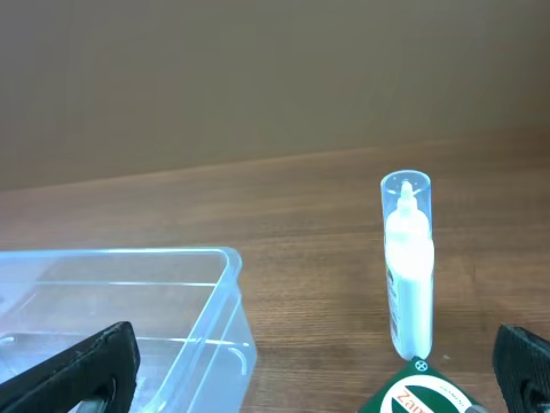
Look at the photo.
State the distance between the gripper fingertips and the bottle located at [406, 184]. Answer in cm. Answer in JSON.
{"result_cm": 13.6}

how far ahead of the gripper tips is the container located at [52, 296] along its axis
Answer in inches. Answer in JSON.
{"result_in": 7.3}

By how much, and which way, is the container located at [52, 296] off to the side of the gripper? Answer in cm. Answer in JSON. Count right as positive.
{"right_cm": -24.0}

